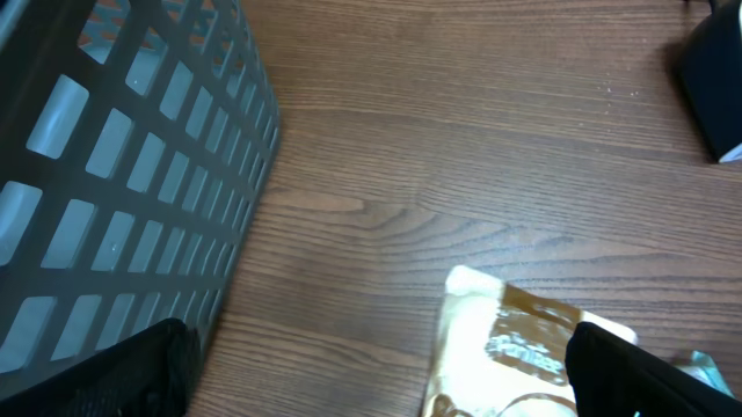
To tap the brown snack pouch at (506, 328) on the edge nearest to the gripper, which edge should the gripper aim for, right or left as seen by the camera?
Left
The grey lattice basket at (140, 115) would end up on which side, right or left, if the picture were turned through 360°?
Left
